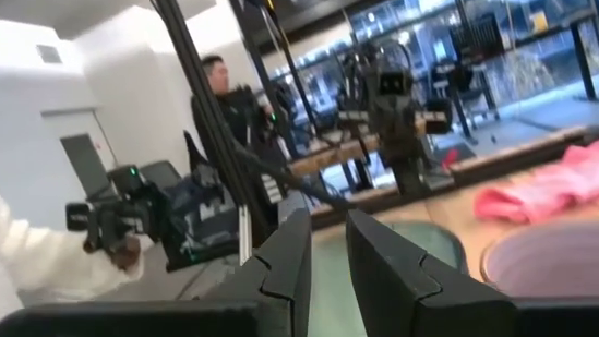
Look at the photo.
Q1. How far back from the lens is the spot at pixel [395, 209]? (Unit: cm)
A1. The spot at pixel [395, 209] sits about 75.4 centimeters away.

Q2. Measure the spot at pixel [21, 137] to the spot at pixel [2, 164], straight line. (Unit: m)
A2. Best guess: 0.348 meters.

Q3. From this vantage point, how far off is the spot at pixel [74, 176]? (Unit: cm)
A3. 396.6 centimeters from the camera.

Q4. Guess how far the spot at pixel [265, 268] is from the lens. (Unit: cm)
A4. Close to 6.8 centimeters.

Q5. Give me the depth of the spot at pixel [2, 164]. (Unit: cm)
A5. Its depth is about 334.2 centimeters.

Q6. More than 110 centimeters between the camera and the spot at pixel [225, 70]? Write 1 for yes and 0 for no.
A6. 1

